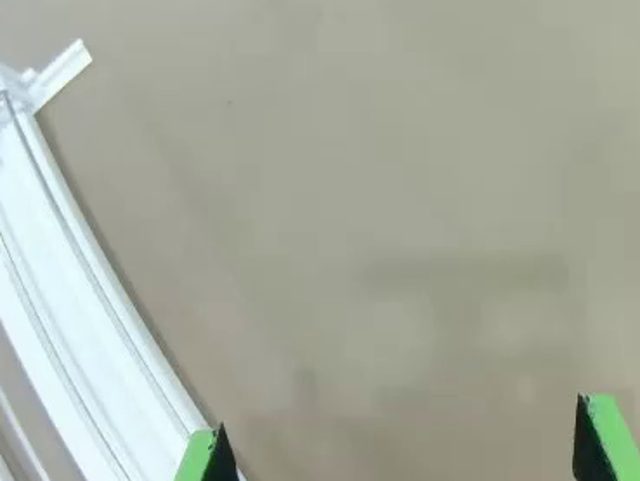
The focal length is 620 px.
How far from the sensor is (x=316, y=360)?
9.76 inches

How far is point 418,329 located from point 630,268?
8.7 centimetres

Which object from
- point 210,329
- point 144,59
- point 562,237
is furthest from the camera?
point 144,59

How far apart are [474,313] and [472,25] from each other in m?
0.121

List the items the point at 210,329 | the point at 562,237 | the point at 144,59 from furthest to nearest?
the point at 144,59
the point at 210,329
the point at 562,237

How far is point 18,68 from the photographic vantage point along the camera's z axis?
1.007 ft

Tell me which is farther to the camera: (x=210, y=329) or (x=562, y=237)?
(x=210, y=329)

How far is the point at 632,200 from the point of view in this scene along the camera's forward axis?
0.741ft

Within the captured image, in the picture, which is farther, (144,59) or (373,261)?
(144,59)

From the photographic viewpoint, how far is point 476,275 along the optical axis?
0.778 ft

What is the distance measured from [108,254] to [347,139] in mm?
120

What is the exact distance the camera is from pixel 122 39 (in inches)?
11.50

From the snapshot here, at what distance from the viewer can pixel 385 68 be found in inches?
10.12

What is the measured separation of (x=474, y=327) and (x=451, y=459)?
53mm

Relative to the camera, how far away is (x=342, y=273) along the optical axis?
0.250 m

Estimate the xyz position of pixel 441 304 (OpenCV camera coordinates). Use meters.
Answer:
(0.047, 0.025, 0.239)

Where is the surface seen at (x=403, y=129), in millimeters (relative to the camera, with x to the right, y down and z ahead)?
(34, -46, 252)

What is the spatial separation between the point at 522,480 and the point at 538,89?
157 mm

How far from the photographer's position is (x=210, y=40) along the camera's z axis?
0.279 metres

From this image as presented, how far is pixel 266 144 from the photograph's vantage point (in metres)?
0.265

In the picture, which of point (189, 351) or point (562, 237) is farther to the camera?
point (189, 351)

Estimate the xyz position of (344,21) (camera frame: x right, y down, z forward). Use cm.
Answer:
(0.9, -9.6, 26.5)

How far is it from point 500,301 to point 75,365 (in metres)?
0.188
